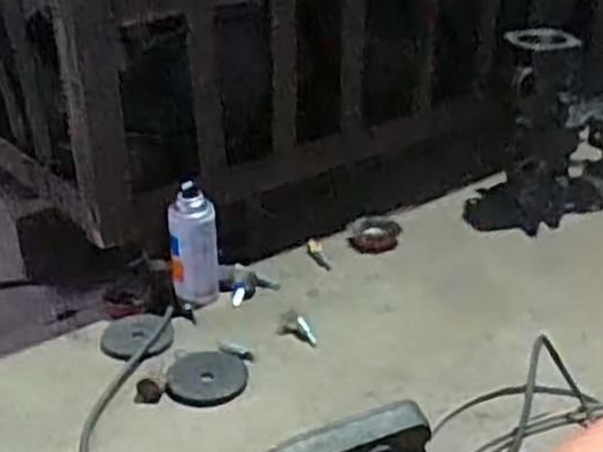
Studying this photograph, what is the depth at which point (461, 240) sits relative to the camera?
1298 mm

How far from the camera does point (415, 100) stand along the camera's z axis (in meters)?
1.292

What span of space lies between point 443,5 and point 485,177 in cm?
33.5

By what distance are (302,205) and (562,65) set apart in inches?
16.41

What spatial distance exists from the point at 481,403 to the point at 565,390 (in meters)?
0.091

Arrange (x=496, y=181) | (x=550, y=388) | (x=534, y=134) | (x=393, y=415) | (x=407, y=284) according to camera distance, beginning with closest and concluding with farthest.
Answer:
1. (x=393, y=415)
2. (x=550, y=388)
3. (x=407, y=284)
4. (x=534, y=134)
5. (x=496, y=181)

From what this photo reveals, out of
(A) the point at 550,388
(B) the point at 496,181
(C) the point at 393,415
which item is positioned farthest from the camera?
(B) the point at 496,181

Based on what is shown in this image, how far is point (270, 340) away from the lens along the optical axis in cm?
107.2

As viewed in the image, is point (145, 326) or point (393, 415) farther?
point (145, 326)

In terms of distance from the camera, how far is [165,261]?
122.5 cm

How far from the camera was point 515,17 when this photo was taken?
4.567 ft

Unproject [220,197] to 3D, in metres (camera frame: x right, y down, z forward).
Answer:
(-0.109, -0.038, 1.188)

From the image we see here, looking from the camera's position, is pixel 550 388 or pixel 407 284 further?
pixel 407 284

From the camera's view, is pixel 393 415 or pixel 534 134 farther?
pixel 534 134

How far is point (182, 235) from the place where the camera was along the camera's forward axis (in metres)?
1.111

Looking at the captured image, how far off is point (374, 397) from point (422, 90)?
53.7cm

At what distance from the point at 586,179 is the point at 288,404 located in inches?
26.79

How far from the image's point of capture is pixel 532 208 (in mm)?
1351

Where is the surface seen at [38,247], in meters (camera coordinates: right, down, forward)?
(-0.346, 0.028, 1.147)

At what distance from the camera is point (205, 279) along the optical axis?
1.135m

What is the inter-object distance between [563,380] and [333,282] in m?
0.350

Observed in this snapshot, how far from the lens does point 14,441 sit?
0.896 meters

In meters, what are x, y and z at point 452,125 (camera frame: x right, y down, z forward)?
(0.232, -0.155, 1.389)
